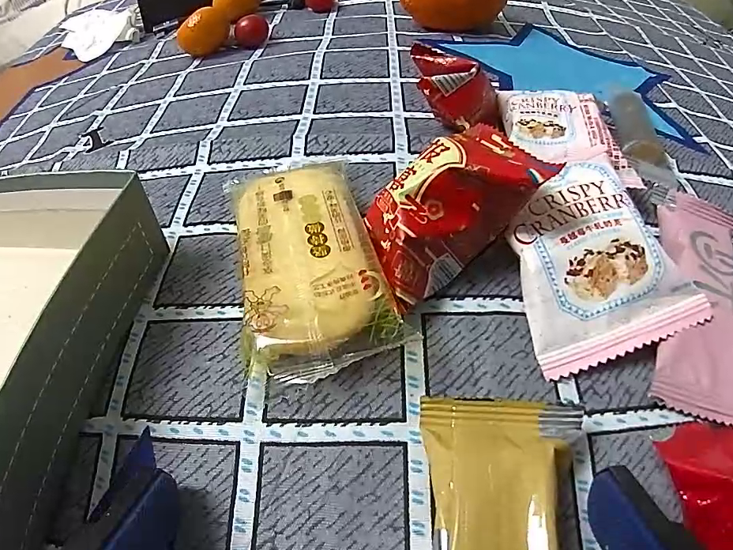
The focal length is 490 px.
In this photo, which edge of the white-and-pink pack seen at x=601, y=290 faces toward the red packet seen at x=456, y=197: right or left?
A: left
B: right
A: left
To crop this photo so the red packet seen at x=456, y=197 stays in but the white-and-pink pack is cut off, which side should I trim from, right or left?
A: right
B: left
A: right
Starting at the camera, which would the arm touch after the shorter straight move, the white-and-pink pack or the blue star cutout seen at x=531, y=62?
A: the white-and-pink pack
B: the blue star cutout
A: the white-and-pink pack
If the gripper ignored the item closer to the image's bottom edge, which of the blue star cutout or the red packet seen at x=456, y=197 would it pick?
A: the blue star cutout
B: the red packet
A: the blue star cutout
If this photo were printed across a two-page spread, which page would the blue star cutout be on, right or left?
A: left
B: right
B: right
